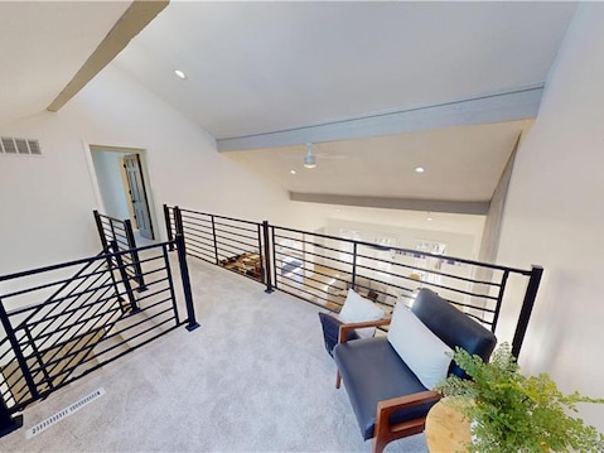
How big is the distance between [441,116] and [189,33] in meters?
2.75

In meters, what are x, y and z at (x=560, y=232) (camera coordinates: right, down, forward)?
(1.49, 0.04, 1.30)

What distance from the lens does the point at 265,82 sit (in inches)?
118

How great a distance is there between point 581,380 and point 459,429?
0.61 meters

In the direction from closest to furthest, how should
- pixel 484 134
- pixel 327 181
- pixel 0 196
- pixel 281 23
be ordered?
pixel 281 23
pixel 484 134
pixel 0 196
pixel 327 181

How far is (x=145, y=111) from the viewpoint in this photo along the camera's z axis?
4260mm

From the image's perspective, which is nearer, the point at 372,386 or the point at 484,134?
the point at 372,386

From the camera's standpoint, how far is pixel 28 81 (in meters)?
1.93

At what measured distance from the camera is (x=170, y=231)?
459cm

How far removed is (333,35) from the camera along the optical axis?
2125 millimetres

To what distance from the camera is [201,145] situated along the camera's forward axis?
5.01 m

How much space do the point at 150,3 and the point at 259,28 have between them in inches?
42.7

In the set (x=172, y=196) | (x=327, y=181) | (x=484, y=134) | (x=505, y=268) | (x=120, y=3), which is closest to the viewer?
(x=120, y=3)

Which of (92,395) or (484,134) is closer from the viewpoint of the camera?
(92,395)

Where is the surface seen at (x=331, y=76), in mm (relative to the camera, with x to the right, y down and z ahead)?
(327, -1577, 2590)

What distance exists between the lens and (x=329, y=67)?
248cm

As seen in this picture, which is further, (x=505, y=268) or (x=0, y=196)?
(x=0, y=196)

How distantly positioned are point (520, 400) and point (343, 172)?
4.38 metres

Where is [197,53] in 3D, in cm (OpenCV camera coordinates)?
(-114, -193, 286)

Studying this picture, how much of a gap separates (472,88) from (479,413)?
2.65 metres

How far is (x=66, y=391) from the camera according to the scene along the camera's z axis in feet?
5.85

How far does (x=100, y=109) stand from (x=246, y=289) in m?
3.43

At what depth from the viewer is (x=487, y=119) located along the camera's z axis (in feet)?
7.53
